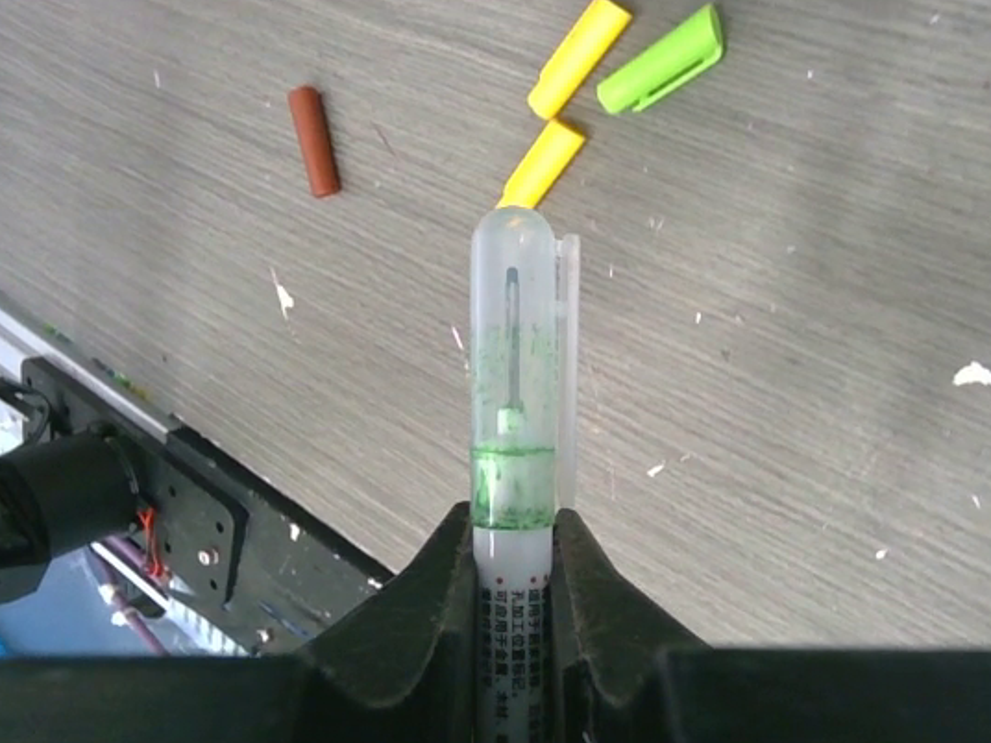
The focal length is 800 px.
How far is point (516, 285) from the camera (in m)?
0.110
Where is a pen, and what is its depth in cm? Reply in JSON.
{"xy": [524, 263], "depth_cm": 11.0}
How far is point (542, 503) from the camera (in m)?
0.113
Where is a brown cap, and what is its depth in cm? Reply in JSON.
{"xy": [305, 109], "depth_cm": 31.8}
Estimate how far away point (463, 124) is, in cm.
29.2
